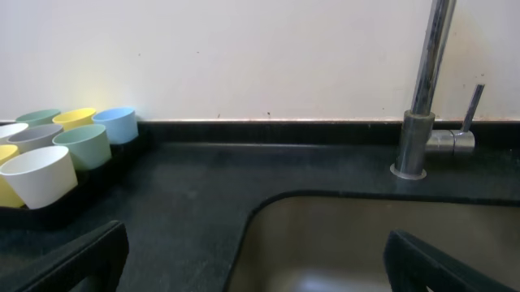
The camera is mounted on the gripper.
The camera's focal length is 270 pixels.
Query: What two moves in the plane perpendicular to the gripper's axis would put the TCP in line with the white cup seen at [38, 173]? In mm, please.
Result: Left: 279 mm, down: 110 mm.
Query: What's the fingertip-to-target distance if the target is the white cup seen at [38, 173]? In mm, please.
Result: 358 mm.
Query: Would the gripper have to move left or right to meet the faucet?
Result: Right.
